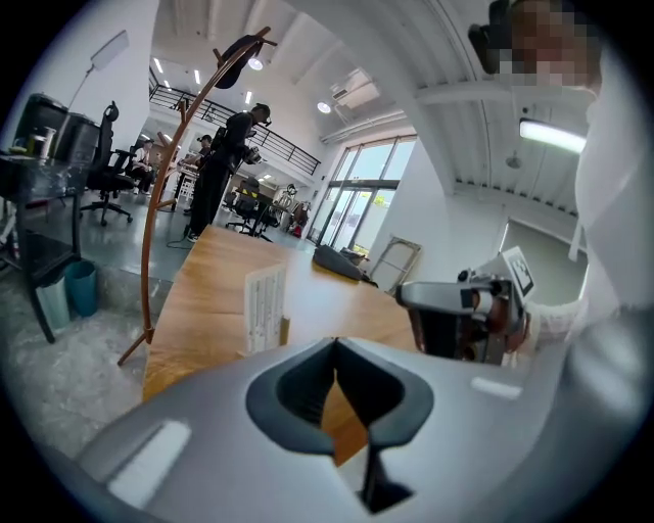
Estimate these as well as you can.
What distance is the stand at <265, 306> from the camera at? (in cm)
Estimated at 16cm.

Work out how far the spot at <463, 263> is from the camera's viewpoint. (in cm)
215cm from the camera.

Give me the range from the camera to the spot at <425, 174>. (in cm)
Roughly 281cm.

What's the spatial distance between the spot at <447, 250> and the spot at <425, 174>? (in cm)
My estimate is 180cm.

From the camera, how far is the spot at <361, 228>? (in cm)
It's about 433cm away.

